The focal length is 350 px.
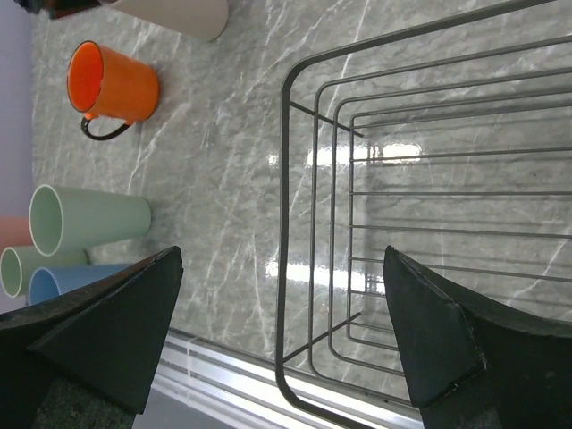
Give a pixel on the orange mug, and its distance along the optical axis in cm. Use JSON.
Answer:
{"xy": [111, 81], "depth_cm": 43.2}

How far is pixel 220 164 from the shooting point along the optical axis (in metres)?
0.44

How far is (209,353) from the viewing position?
1.503ft

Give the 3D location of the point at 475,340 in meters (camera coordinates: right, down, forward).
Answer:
(0.038, 0.027, 0.073)

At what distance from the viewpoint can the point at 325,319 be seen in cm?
36.7

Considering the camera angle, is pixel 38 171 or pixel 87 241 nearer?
pixel 87 241

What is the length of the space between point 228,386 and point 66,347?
16.27 inches

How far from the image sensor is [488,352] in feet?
0.22

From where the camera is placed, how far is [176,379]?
492 millimetres

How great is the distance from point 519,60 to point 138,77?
43.3 centimetres

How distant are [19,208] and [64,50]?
0.33m

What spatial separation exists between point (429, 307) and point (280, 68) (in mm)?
351

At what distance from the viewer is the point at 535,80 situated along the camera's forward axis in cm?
26.7

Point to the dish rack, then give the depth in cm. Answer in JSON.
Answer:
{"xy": [286, 180], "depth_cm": 25.7}

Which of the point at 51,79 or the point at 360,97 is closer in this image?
the point at 360,97

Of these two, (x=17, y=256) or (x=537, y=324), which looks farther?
(x=17, y=256)

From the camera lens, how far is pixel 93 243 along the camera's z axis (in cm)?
44.6

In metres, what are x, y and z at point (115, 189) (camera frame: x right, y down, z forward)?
(-0.285, -0.038, 0.561)

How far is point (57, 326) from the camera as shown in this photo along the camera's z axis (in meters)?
0.07
